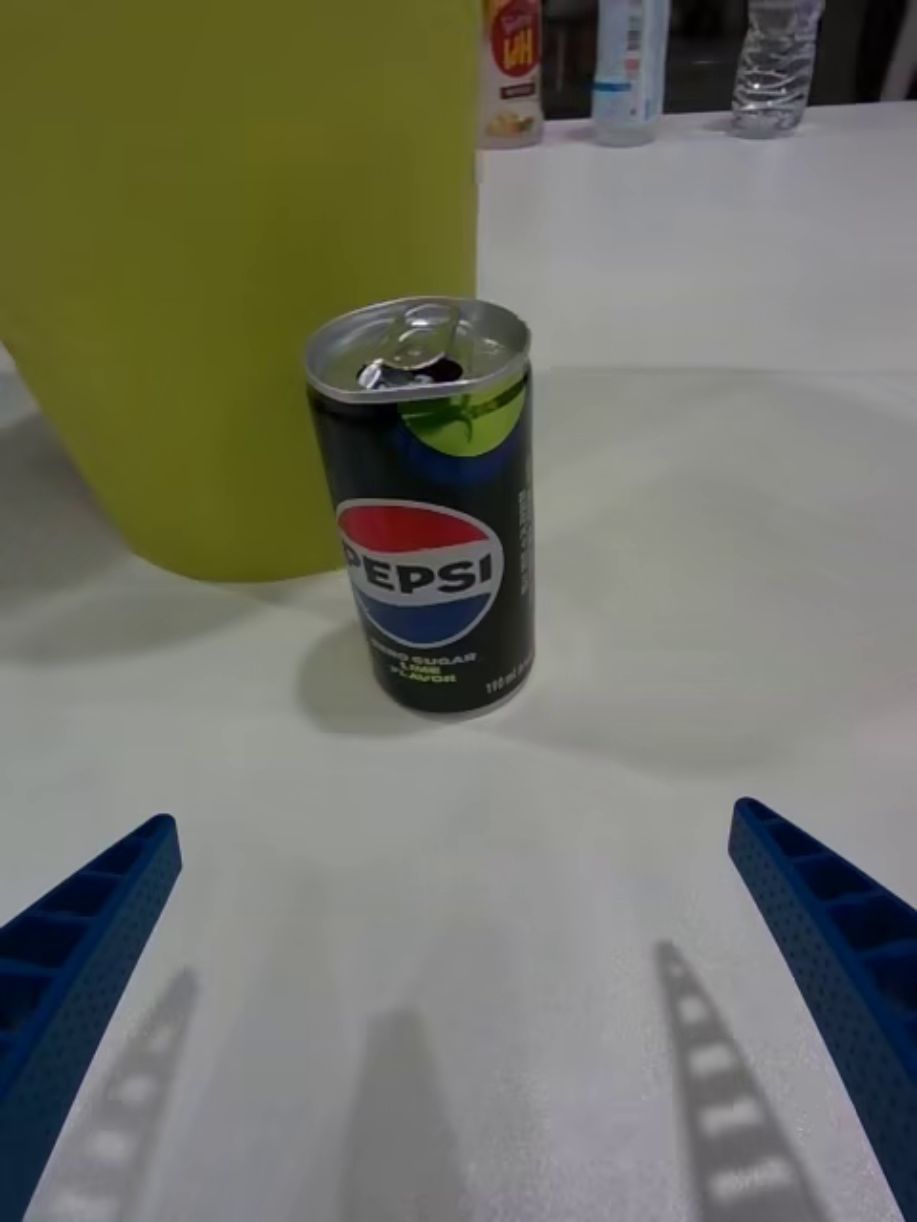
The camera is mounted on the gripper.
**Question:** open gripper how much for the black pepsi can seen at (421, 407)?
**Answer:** Approximately 1.9 inches

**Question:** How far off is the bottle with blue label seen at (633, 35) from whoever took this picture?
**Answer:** Approximately 25.8 inches

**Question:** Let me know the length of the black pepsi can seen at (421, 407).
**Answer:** Approximately 4.4 inches

